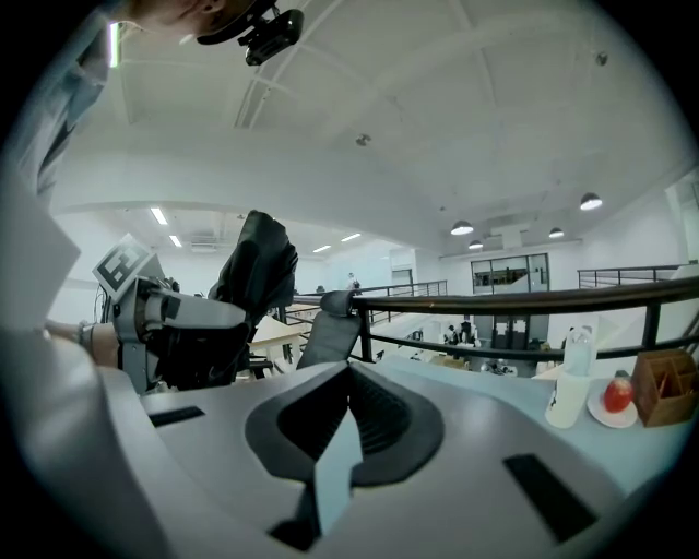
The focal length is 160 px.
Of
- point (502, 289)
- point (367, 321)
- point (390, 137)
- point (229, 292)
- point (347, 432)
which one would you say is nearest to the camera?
point (229, 292)

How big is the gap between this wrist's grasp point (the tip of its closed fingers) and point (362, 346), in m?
0.962

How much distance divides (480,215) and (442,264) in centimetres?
248.7

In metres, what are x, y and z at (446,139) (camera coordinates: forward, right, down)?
(2.120, 1.651, -2.504)

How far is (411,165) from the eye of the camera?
111.16 inches

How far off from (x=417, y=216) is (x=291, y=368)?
4.803 m

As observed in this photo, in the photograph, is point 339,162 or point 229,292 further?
point 339,162

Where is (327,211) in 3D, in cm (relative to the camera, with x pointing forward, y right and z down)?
(256.5, -41.7, -115.0)

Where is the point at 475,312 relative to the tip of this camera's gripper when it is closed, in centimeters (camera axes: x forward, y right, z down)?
(43.0, 47.8, 6.9)

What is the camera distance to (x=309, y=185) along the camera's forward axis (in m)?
2.313

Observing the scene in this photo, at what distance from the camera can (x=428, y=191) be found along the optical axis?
359.7 cm

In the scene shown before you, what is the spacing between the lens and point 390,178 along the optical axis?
10.581 ft

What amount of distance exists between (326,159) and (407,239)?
111.82 inches

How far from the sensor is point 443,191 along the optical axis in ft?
11.626

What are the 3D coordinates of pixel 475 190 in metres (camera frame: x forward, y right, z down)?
(3.341, 3.185, -2.344)

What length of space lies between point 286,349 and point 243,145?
9.436 ft

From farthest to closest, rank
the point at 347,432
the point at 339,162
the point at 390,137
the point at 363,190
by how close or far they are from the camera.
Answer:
1. the point at 363,190
2. the point at 339,162
3. the point at 390,137
4. the point at 347,432

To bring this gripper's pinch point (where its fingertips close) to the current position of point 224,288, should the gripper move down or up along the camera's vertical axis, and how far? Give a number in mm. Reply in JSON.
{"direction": "up", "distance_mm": 44}

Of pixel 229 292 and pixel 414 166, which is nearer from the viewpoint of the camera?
pixel 229 292

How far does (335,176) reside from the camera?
2.600m

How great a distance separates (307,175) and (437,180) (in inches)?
114.05

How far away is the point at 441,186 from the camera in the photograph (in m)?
3.363

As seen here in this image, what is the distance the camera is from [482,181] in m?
2.992

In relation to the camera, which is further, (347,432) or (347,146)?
(347,146)

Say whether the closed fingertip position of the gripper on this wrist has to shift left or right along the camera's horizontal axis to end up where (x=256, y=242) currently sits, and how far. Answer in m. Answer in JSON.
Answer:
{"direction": "left", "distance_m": 0.093}

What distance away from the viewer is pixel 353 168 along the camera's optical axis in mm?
2804

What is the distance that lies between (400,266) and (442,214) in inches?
87.30
